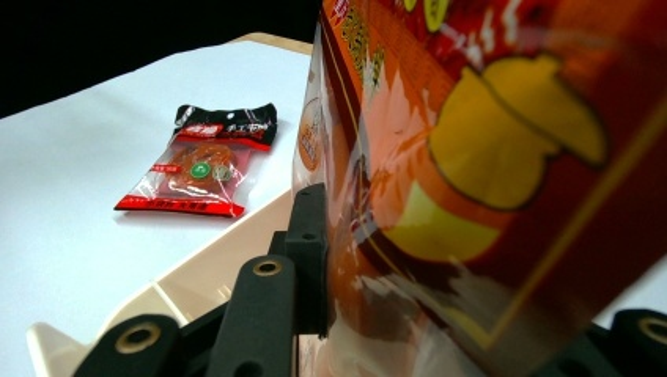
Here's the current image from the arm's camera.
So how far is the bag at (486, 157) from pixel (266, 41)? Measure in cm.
64.8
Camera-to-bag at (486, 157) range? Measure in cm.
4.3
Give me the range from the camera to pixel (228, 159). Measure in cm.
31.2
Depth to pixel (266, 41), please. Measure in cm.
61.9
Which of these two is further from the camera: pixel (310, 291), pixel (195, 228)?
pixel (195, 228)
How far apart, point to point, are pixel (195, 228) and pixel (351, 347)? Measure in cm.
22.4
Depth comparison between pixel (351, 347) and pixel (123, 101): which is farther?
pixel (123, 101)
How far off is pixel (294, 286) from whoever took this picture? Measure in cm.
7.2
